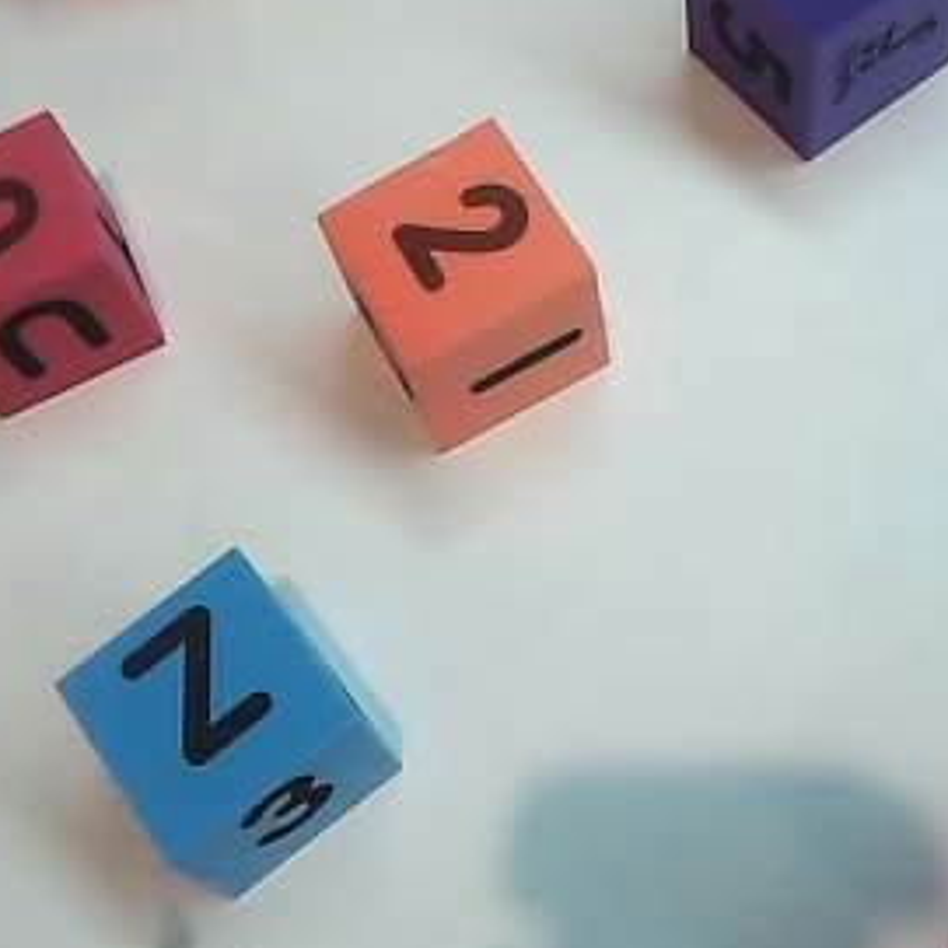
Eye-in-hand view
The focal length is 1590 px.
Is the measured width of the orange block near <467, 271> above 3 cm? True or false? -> true
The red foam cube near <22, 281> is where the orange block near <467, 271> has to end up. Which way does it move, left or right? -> left
